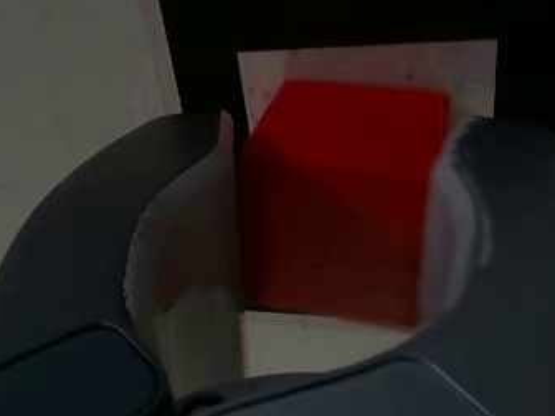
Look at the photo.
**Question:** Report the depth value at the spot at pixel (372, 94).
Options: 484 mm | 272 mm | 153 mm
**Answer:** 153 mm

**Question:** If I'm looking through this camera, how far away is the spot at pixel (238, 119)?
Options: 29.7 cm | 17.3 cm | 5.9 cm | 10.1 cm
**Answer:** 17.3 cm

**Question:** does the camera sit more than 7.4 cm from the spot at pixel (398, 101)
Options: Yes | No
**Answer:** Yes

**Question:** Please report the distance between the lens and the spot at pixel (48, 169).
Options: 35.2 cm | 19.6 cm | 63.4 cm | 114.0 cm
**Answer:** 19.6 cm

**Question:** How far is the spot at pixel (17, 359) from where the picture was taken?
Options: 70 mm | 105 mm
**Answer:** 70 mm

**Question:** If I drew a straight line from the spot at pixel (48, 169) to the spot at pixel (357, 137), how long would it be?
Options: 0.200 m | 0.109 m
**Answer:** 0.109 m

